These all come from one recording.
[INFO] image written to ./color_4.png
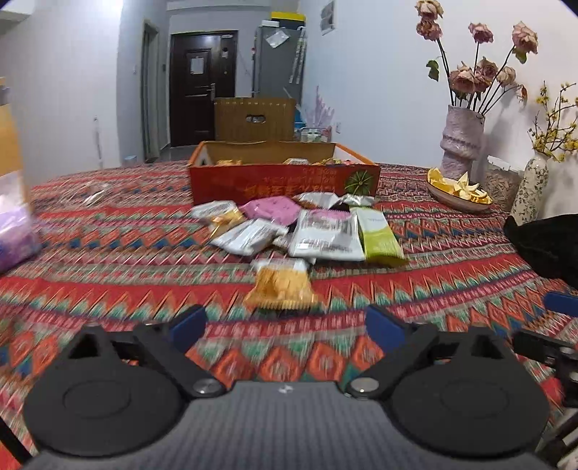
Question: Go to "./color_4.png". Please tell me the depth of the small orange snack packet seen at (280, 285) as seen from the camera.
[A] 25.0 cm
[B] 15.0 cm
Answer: A

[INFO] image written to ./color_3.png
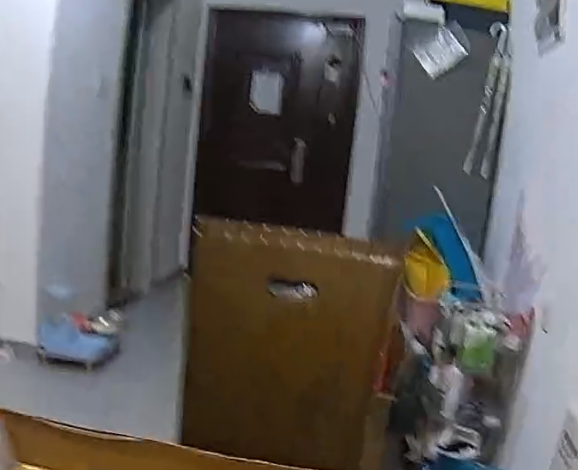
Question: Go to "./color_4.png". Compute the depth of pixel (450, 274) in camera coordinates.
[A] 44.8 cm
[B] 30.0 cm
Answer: B

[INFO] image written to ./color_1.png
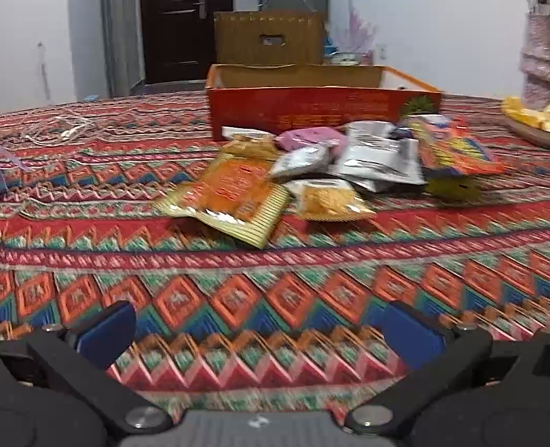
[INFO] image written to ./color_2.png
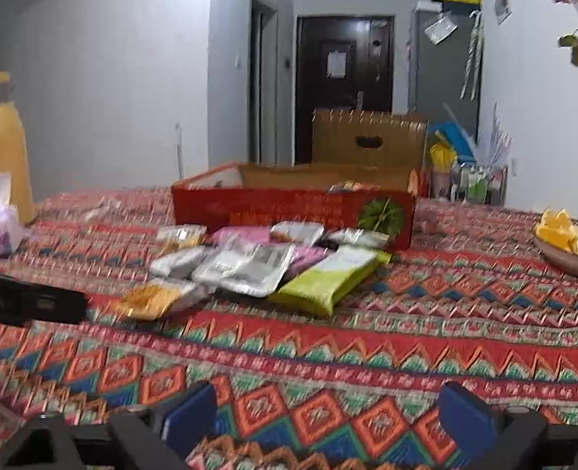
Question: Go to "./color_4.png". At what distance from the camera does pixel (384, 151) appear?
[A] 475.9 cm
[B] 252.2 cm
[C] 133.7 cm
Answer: C

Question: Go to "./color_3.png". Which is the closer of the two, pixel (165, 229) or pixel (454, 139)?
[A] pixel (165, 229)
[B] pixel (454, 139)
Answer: B

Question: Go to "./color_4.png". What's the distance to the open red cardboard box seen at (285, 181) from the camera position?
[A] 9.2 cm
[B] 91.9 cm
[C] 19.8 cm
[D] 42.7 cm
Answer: D

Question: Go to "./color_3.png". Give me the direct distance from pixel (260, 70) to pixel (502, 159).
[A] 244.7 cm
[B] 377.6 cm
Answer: A

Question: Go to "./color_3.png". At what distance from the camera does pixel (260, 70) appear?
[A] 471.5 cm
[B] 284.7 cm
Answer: A

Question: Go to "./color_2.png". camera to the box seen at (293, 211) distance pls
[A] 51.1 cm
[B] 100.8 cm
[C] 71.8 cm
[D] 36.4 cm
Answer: A

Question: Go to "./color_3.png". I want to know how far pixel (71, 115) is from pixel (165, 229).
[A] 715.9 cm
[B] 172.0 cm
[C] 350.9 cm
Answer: B

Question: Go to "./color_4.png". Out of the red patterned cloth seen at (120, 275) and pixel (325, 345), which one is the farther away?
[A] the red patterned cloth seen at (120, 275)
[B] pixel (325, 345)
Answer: A

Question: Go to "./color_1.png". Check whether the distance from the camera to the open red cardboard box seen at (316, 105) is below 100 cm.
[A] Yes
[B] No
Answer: A

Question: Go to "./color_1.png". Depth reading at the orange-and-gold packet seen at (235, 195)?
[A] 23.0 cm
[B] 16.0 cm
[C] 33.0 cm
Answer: C

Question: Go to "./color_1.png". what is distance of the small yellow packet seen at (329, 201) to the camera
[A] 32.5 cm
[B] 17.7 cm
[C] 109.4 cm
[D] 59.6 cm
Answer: A

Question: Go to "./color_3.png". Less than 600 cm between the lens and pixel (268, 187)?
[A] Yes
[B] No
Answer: A

